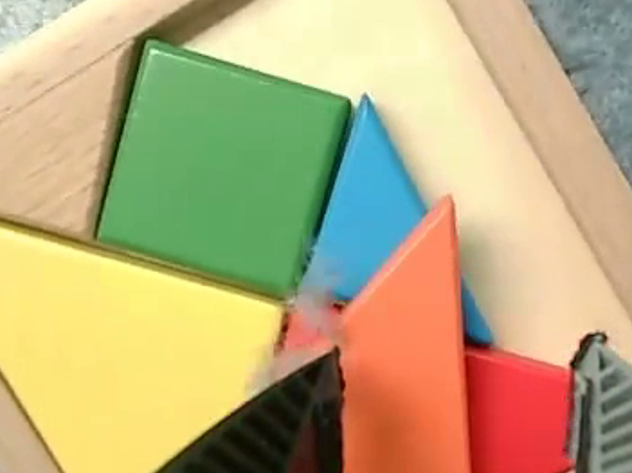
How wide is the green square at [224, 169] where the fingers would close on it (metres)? My estimate is 0.036m.
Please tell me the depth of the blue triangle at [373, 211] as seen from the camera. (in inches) 5.4in from the camera.
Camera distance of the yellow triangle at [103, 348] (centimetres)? About 14.1cm.
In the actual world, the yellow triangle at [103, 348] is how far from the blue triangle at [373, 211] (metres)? 0.053m or so.
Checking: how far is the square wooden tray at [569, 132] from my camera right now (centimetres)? The depth is 13.7cm.
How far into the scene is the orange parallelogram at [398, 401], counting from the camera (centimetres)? About 13.3cm from the camera.
